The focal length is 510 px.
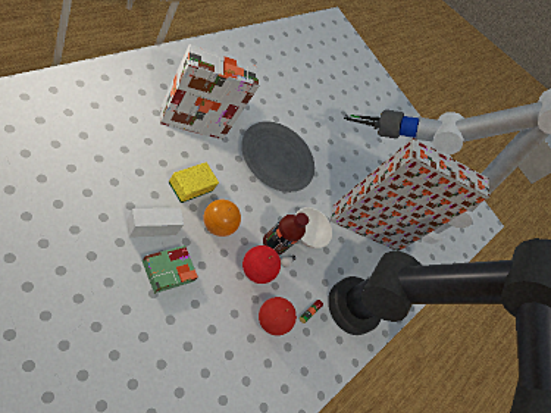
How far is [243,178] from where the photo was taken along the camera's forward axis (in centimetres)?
119.3

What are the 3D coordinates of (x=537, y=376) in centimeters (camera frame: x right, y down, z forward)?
(41.4, 27.0, 78.8)

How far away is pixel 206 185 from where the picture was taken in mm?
1087

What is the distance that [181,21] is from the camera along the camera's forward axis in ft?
8.344

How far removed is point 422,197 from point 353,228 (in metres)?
0.210

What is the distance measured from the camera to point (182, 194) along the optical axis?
3.497 ft

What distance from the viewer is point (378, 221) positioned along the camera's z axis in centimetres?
121.9

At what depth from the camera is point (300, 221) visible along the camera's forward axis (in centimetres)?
104.3

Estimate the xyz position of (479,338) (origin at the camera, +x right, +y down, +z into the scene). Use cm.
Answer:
(101.9, 66.0, 249.6)

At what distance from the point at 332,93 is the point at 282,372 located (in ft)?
2.725

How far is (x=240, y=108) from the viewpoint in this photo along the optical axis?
1.118 m

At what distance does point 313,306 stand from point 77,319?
1.567 feet

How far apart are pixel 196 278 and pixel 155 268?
0.084 metres

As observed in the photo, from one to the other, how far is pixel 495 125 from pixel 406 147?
0.198 m

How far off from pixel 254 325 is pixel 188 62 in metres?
0.541

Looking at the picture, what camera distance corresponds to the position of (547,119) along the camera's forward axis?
39.31 inches

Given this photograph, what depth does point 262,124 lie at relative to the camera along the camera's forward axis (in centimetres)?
127.6

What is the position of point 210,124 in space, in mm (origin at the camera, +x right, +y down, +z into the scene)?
(-147, -187, 1163)
